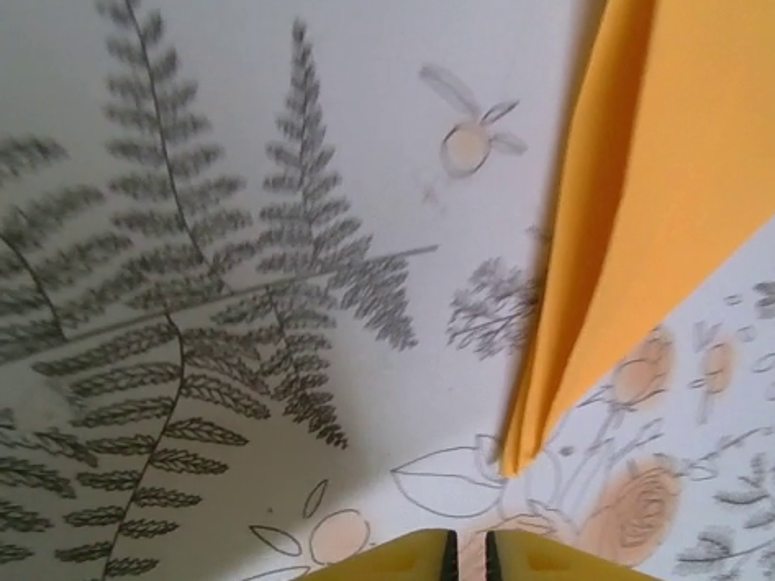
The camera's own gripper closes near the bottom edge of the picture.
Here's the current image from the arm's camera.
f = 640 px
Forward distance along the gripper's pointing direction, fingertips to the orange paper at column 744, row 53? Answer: 7.4 centimetres.
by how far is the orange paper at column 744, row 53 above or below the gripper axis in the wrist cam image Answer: Up 6.5 centimetres.
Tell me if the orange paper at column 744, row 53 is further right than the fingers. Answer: Yes.
